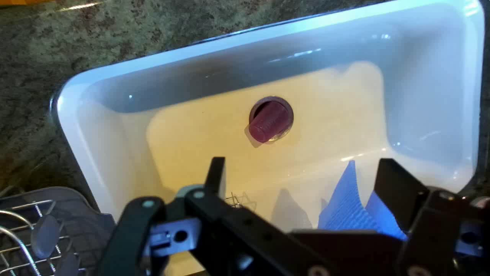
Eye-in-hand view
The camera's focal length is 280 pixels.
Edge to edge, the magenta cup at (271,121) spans 0.073 metres.
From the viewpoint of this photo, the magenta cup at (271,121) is 0.656 metres away.
